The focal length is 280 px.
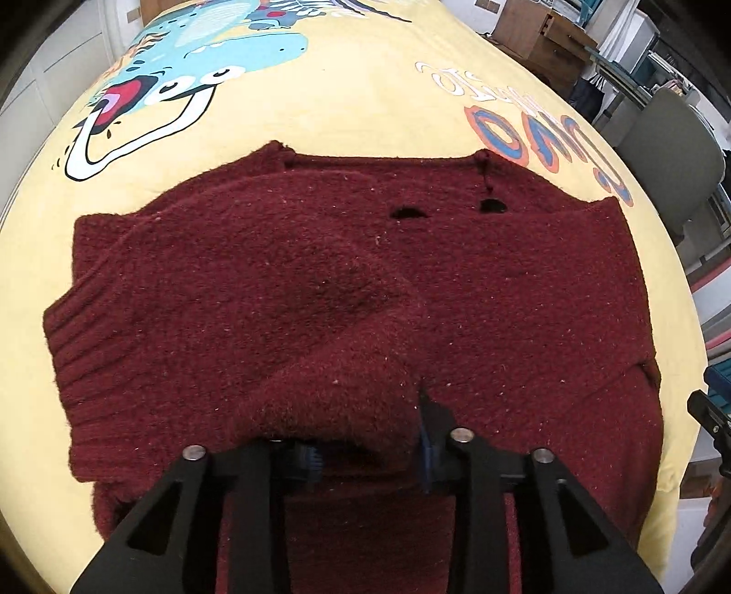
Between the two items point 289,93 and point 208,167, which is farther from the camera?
point 289,93

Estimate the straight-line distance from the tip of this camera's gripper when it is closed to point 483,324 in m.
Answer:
0.064

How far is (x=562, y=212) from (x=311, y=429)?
0.234 m

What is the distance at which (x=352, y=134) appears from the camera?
0.677 feet

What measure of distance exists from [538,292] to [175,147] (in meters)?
0.319

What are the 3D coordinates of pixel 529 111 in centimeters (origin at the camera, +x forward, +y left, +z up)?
(31.5, -25.8, 31.9)

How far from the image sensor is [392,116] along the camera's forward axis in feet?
0.741

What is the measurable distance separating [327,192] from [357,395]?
0.106m

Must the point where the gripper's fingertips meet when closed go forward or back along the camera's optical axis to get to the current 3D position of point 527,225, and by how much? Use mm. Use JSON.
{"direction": "forward", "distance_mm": 36}

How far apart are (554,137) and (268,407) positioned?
0.456 m

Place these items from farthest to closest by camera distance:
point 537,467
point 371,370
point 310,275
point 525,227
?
point 525,227 > point 310,275 > point 371,370 > point 537,467

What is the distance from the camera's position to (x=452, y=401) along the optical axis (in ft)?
0.395

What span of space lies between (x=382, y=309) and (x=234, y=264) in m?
0.067

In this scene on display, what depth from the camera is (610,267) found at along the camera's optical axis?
17.5 centimetres

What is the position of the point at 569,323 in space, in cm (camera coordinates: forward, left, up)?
(14.7, -12.8, -0.9)

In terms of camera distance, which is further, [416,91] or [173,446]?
[416,91]

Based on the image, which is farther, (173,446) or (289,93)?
(289,93)

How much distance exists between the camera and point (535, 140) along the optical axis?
0.849ft

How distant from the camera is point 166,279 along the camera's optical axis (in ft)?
0.345

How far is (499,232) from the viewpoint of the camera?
6.22 inches

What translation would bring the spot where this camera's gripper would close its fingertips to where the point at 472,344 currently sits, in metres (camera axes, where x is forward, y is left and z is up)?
(0.001, -0.051, 0.018)

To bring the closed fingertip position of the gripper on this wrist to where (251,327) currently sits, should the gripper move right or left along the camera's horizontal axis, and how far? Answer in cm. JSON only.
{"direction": "left", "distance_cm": 4.8}

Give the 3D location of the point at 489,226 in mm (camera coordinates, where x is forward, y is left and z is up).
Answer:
(158, -74, 51)

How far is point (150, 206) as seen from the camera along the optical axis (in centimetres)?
11.5

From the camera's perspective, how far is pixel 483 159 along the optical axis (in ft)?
0.614

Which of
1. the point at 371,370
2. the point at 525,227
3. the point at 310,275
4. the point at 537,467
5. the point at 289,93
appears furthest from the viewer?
the point at 289,93
